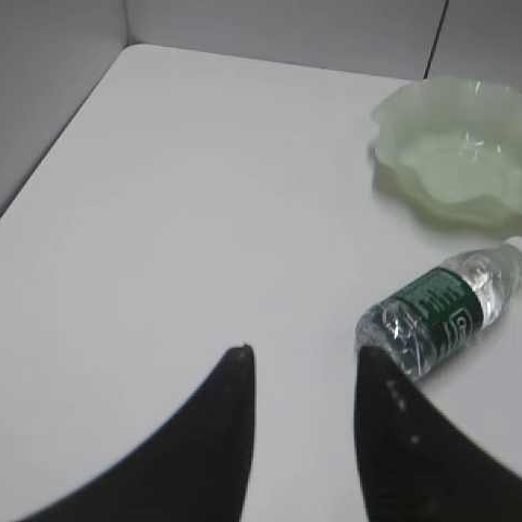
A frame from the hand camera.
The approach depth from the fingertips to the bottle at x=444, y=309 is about 23.2 cm.
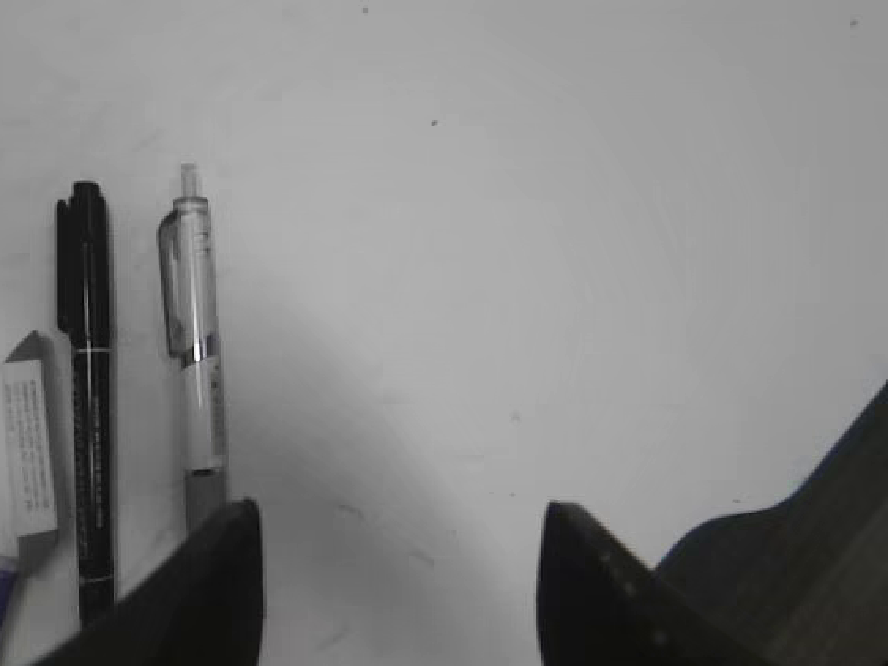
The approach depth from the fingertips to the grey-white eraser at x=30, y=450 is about 8.3 cm.
